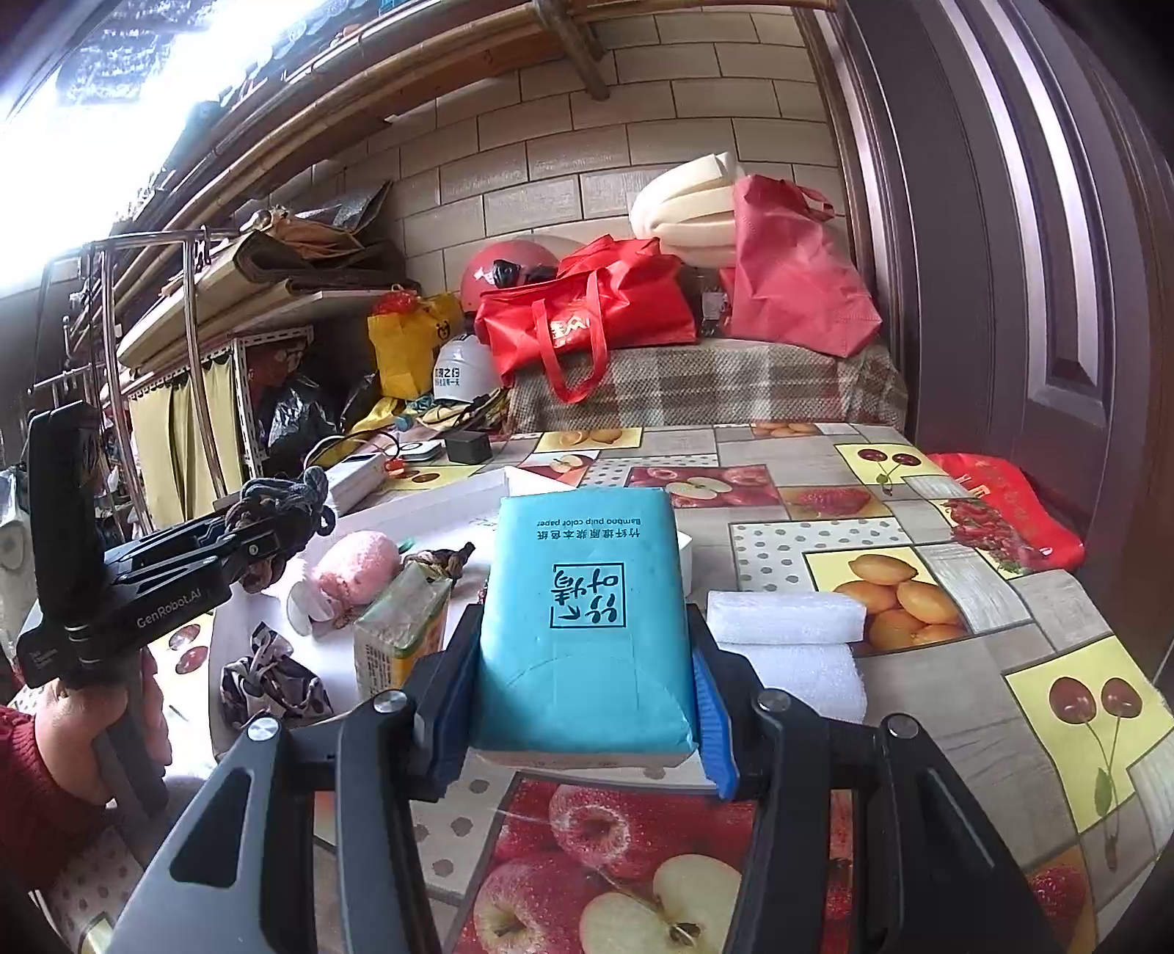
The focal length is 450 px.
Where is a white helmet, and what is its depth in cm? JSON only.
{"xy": [462, 372], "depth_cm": 96.0}
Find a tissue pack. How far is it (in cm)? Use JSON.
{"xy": [585, 677], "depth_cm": 9.1}
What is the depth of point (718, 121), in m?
0.807
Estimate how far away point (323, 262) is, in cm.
87.8
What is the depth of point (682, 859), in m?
0.127
